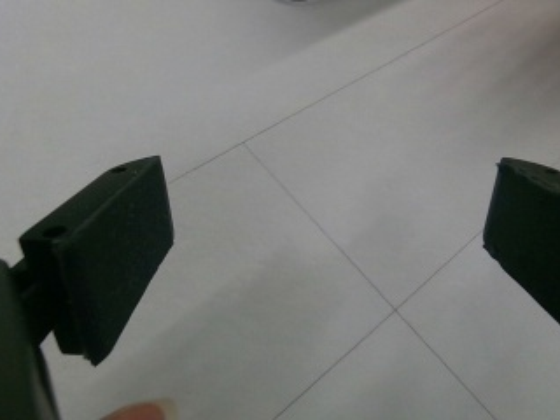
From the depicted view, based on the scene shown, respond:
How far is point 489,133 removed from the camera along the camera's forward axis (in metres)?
0.172

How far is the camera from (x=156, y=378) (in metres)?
0.116

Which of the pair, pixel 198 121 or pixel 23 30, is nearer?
pixel 198 121

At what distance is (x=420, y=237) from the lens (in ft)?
0.471

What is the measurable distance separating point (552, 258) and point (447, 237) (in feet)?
0.232

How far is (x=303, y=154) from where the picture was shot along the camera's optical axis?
16.2cm

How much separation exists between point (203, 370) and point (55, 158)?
105 mm

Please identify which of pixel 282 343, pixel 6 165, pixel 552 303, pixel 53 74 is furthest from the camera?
pixel 53 74

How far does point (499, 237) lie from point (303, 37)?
156 millimetres

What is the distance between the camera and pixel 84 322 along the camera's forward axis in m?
0.069

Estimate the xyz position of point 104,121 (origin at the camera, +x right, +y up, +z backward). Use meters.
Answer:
(-0.076, 0.038, -0.168)

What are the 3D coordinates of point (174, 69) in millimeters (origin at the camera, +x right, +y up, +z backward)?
(-51, 69, -187)

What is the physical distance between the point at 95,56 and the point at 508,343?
0.217 metres

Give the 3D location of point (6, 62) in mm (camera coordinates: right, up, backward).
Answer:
(-129, 70, -186)

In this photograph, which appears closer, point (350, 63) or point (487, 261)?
point (487, 261)

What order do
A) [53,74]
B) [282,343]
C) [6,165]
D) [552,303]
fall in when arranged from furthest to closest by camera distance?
[53,74] → [6,165] → [282,343] → [552,303]

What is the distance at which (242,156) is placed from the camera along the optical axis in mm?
161

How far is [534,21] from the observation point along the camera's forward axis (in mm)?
219

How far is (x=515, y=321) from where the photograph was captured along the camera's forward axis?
0.128 metres

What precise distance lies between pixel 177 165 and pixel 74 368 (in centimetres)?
8.0

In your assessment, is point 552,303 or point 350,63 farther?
point 350,63

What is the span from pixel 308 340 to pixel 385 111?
0.112 m

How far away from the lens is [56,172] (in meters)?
0.154
